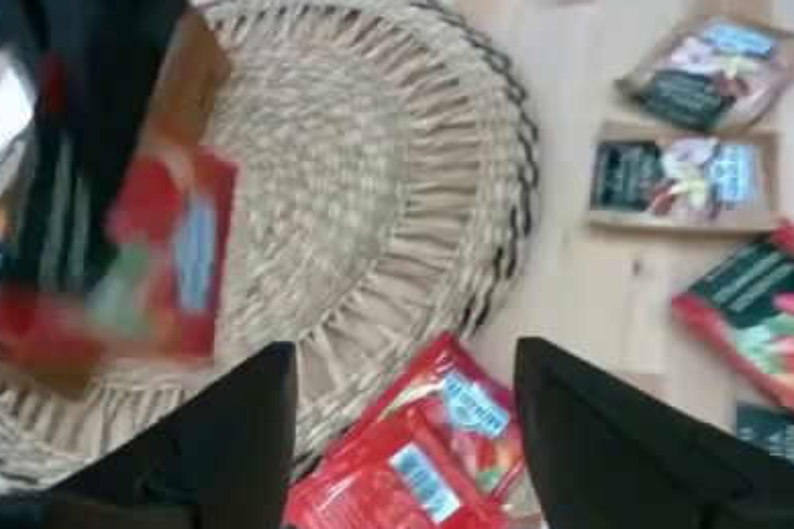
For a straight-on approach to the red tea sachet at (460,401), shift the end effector 1.4 in to the right and 3.6 in down.
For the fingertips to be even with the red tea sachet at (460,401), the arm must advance 5.4 in.
